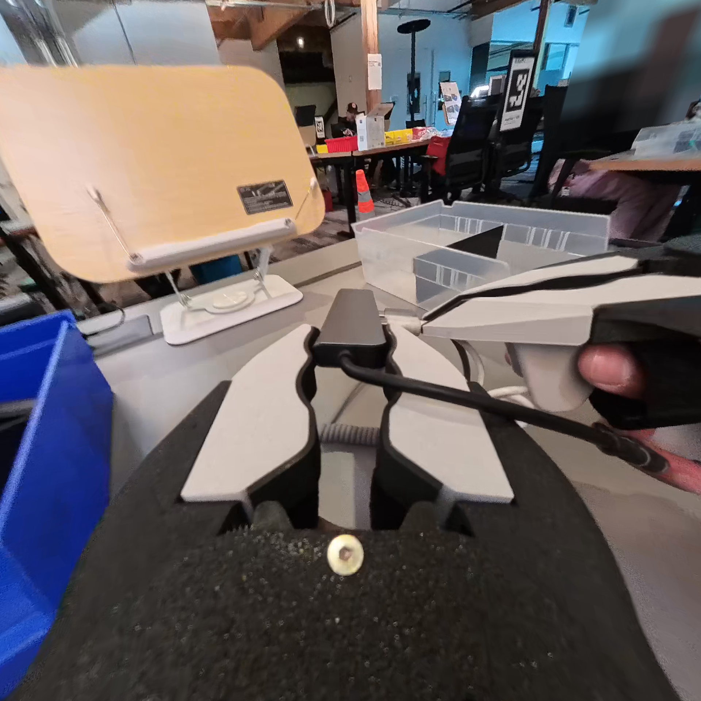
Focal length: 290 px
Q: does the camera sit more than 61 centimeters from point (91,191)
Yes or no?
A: no
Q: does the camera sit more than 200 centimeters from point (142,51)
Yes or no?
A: yes
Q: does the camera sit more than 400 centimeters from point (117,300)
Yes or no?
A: no
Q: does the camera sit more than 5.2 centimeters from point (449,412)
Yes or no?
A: yes
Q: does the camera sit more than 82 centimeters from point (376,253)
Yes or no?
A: no
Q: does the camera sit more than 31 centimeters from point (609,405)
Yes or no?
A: no
